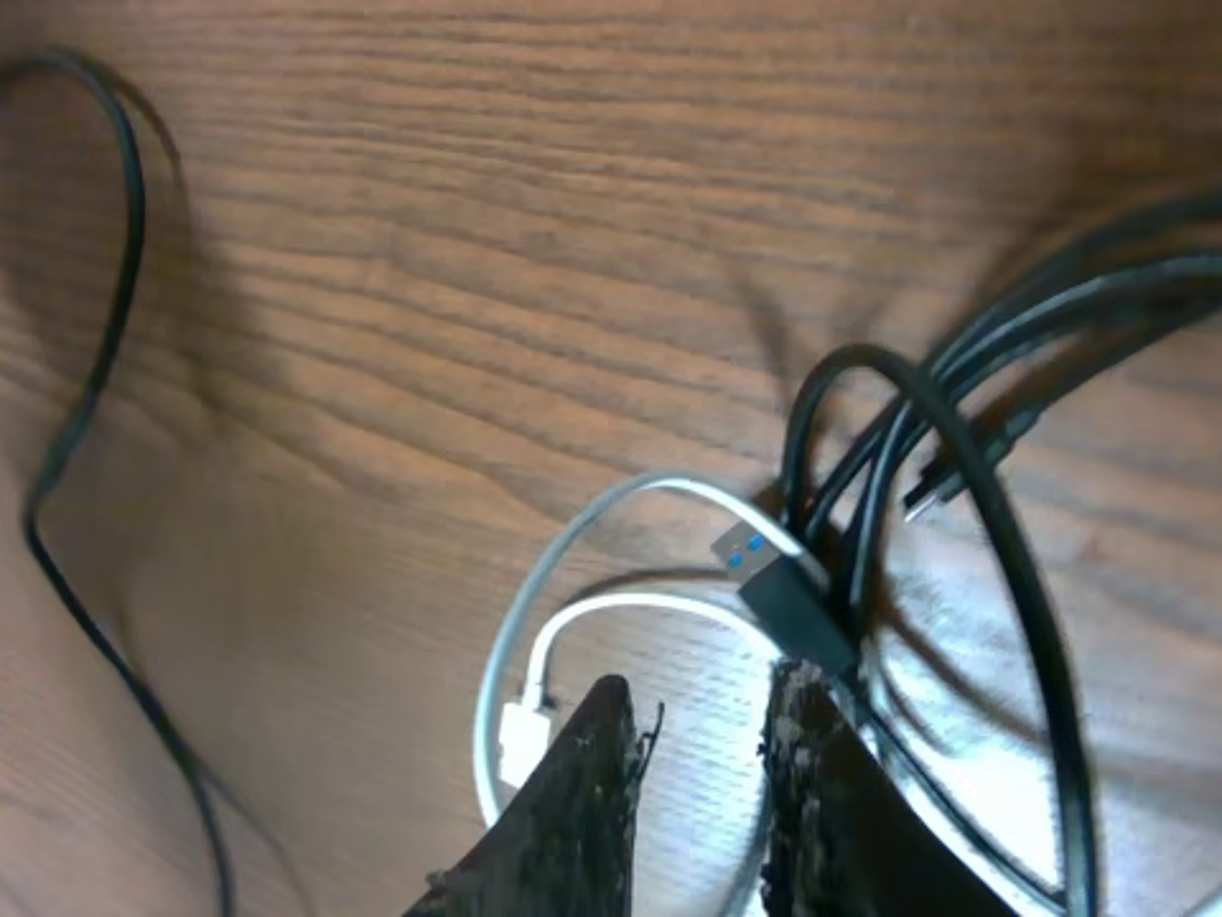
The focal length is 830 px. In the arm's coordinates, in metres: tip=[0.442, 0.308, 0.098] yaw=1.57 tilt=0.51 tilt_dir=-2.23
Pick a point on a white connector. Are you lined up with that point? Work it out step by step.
White connector: pixel (528, 724)
Spot straight below the gripper: (866, 562)
Gap right in the picture ≈ -0.096 m
Gap up in the picture ≈ -0.059 m
Picture right, in the arm's axes = (cos(yaw), sin(yaw)) = (cos(1.57), sin(1.57)) = (0.001, 1.000)
Picture up, in the arm's axes = (-sin(yaw), cos(yaw)) = (-1.000, 0.001)
Move = gap right * picture right + gap up * picture up = -0.096 * (0.001, 1.000) + (-0.059) * (-1.000, 0.001) = (0.059, -0.096) m
New position = tip + move = (0.442, 0.308) + (0.059, -0.096) = (0.501, 0.212) m
Distance to move = sqrt(0.059^2 + (-0.096)^2) = 0.113 m
Lined up (within 0.02 m)? 0.113 >= 0.02, so no
